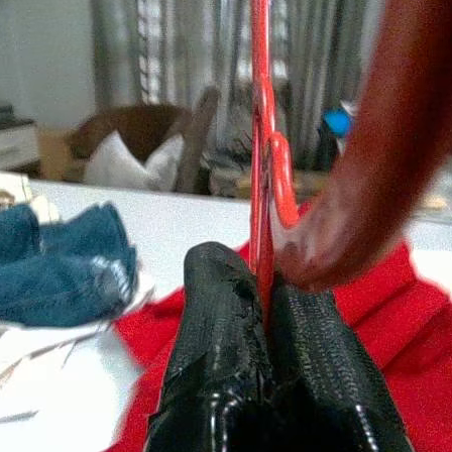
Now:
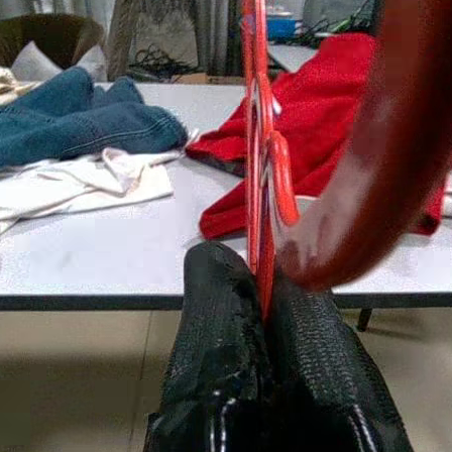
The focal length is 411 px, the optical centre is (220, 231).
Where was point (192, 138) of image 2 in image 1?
[135, 303]
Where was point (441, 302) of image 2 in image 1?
out of view
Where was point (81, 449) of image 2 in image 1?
out of view
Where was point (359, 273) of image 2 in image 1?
on the gripper
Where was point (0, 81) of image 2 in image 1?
out of view
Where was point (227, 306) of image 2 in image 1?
on the gripper
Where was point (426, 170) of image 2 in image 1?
on the gripper
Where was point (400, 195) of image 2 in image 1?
on the gripper
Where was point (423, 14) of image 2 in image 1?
on the gripper
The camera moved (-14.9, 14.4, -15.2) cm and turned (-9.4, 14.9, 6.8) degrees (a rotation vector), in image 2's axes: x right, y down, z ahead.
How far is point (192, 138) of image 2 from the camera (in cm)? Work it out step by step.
In image 1: (135, 303)
Lens distortion: small
Without the rotation = (135, 303) rotated by (9.4, -14.9, -6.8) degrees = (23, 255)
Parallax in x = 23 - 192 = -169 px
Pixels from centre = 23 - 220 = -197 px
Depth = (focal length * move right - pixels from centre * move ahead) / parallax = (411 * (-14.9) - (-197) * (-15.2)) / (-169) = (-6123.9 - 2994.4) / (-169) = -9118.3 / (-169) = 54.0 cm
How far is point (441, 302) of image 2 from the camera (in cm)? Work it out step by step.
In image 1: out of view, so can't triangulate
Depth by eye ≈ 30.8 cm
